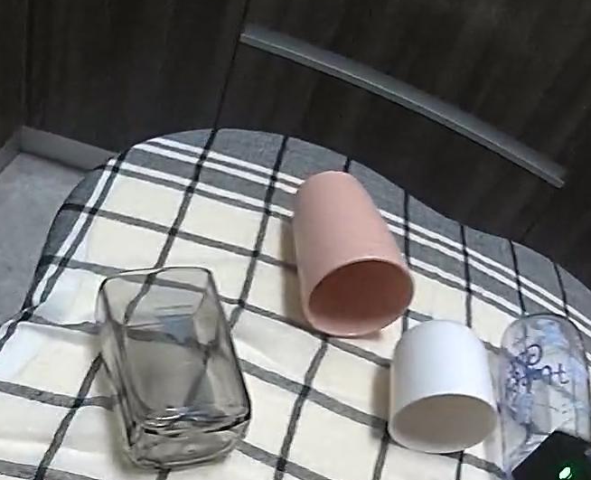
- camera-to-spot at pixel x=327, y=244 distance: 35.0 cm
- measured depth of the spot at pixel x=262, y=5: 81.5 cm
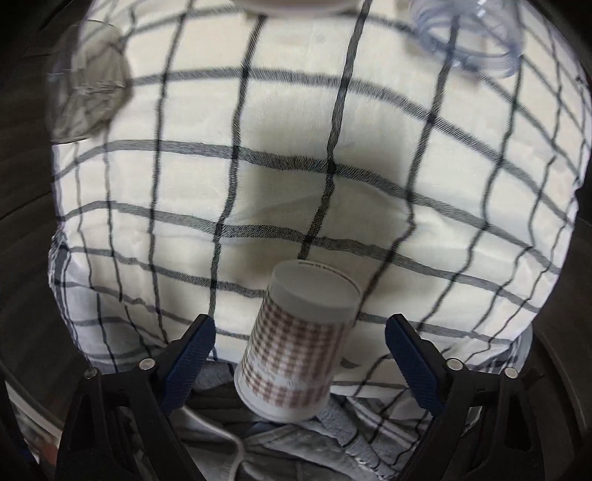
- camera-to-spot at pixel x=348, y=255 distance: 14.3 cm
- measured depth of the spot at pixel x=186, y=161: 12.6 cm
